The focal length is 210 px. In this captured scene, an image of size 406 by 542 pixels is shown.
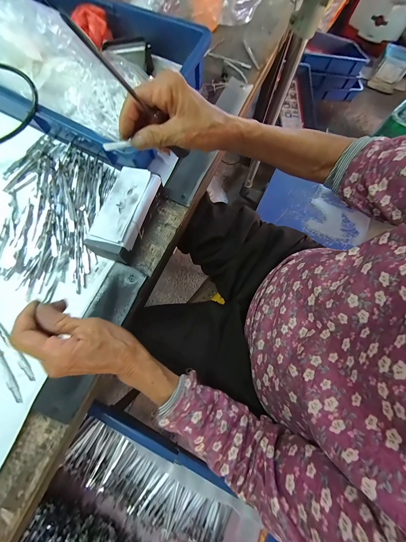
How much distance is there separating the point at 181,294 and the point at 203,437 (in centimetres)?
77.3

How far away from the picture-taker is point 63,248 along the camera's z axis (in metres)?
0.330

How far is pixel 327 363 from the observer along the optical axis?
23.2cm

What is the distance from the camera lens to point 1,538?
240 millimetres

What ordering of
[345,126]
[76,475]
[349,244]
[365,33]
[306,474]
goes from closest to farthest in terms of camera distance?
1. [306,474]
2. [76,475]
3. [349,244]
4. [345,126]
5. [365,33]

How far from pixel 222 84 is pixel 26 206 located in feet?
1.542

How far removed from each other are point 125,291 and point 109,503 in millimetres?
397

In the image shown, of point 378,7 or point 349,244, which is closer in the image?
point 349,244

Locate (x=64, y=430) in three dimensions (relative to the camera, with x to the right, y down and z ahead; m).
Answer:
(-0.177, 0.204, 0.270)

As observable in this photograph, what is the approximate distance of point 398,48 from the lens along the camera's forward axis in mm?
1452

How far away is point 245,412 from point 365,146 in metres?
0.366

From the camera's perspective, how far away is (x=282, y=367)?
0.276 meters

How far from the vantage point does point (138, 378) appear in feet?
0.736

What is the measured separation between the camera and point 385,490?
14.1 centimetres

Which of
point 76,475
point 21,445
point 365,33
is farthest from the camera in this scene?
point 365,33

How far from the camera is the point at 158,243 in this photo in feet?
1.165

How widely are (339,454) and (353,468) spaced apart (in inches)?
0.46

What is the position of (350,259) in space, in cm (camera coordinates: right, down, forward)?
(18.4, -1.4, 26.4)

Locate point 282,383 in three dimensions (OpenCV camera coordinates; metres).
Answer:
(0.099, 0.139, 0.263)

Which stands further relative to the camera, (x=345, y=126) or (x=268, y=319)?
(x=345, y=126)

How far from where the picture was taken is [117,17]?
0.435 metres

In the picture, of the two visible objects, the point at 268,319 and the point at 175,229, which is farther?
the point at 175,229

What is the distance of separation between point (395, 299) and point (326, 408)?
120mm
